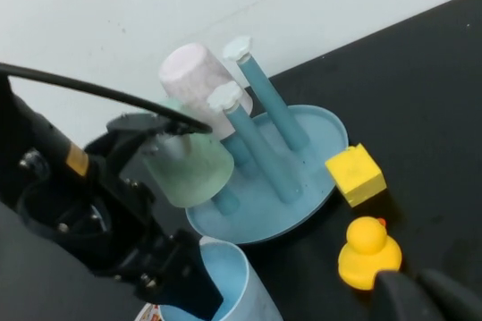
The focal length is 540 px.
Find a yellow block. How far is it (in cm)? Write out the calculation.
Location: (358, 175)
Opposite edges: (343, 152), (370, 196)
Apparent size = √((370 - 343)² + (196 - 152)²) = 52 px
Physical size ≈ 3.9 cm
Distance from the camera = focal length · physical size / apparent size = 540 · 3.9 / 52 = 40.5 cm
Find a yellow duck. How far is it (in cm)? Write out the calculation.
Location: (369, 251)
Opposite edges: (339, 271), (388, 236)
Apparent size = √((388 - 339)² + (271 - 236)²) = 60 px
Physical size ≈ 4.0 cm
Distance from the camera = focal length · physical size / apparent size = 540 · 4.0 / 60 = 36.0 cm
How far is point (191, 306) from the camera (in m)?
0.34
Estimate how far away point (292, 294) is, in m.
0.39
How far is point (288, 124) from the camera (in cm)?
47.2
